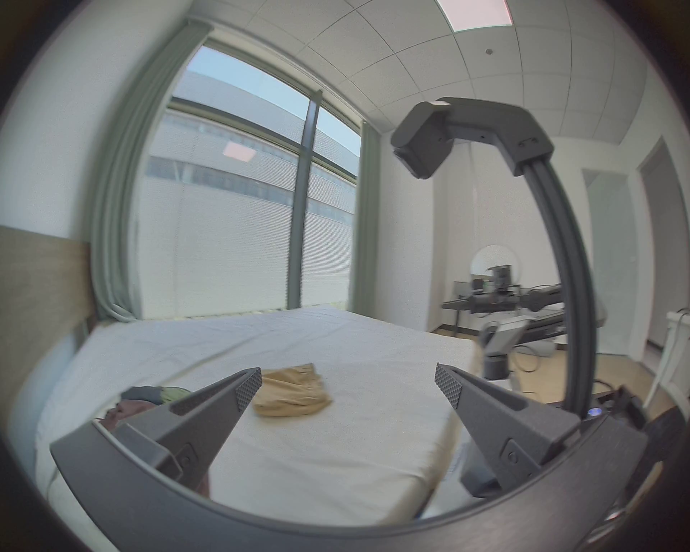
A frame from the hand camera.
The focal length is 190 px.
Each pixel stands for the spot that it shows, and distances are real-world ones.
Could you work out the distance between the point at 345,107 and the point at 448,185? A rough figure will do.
1.9 m

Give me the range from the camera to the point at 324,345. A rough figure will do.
1.0 m

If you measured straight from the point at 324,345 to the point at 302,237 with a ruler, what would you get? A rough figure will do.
1.1 m

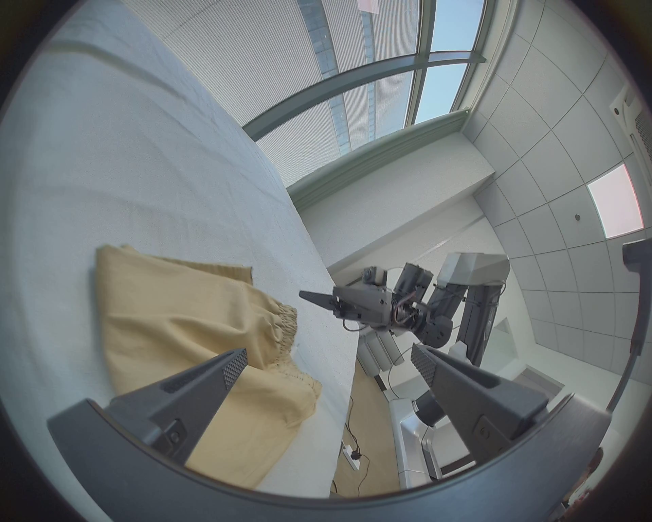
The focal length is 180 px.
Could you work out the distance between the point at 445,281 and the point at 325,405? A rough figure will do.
0.3 m

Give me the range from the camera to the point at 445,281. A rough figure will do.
0.3 m

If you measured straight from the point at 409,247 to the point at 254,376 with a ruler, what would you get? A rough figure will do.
2.8 m

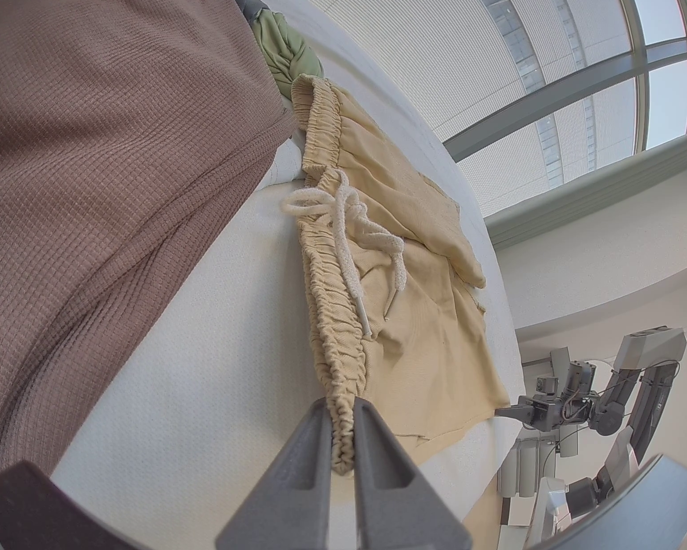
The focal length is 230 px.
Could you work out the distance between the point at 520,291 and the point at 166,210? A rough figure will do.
2.3 m

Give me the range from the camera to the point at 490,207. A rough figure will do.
1.7 m

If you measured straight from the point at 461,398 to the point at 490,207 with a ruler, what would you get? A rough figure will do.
1.9 m

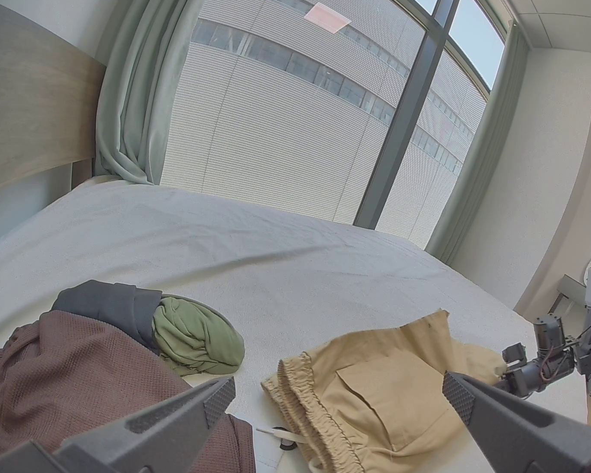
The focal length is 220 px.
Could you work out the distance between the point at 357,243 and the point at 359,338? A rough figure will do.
0.8 m

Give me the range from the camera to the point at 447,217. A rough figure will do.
1.6 m

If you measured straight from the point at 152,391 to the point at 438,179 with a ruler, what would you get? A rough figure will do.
2.0 m

